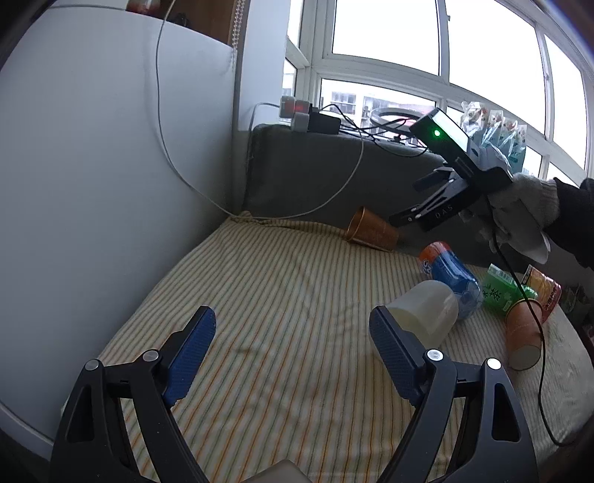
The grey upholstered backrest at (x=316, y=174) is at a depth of 43 cm.
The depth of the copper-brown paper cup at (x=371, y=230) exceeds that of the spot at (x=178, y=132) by 9 cm.
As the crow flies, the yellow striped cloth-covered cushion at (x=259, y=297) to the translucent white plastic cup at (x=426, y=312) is 19 cm.
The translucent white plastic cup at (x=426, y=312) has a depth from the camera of 17 cm.
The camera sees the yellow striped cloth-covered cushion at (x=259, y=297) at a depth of 28 cm.
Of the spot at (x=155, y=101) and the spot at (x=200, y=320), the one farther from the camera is the spot at (x=155, y=101).
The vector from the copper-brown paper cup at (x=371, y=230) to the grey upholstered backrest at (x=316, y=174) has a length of 15 cm.
